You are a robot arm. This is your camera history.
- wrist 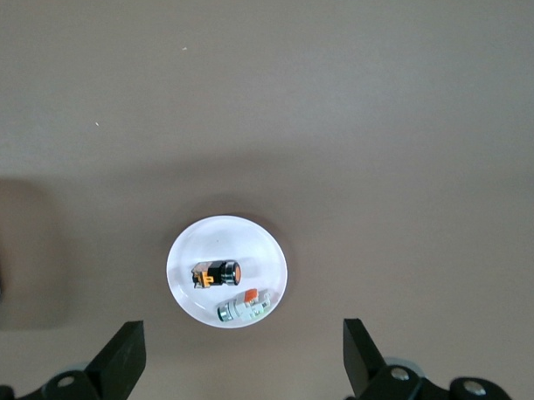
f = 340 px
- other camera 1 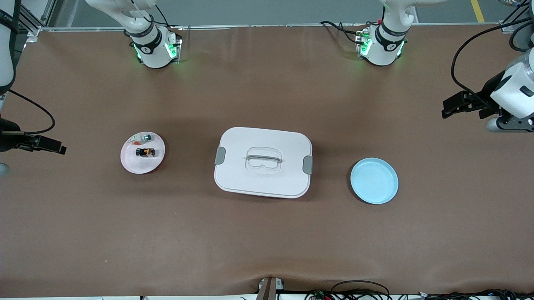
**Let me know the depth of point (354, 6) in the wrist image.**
17.7in

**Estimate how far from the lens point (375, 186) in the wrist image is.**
19.7in

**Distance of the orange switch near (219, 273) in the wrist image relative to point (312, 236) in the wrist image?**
6.0in

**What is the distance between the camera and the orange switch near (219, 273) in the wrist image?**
19.4in

